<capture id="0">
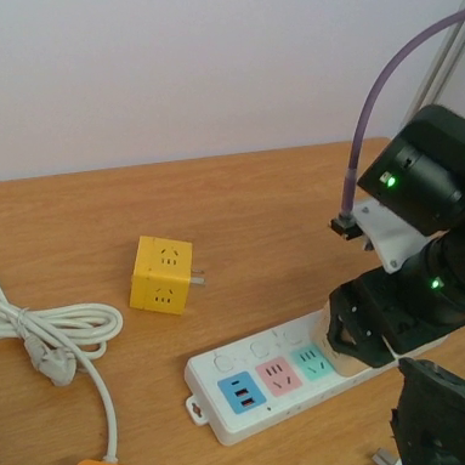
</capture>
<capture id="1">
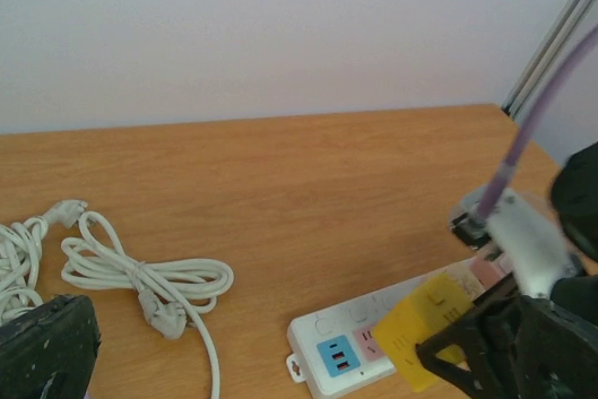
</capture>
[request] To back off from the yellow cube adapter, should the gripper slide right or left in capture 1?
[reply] Left.
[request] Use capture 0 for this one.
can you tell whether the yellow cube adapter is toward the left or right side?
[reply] Left.
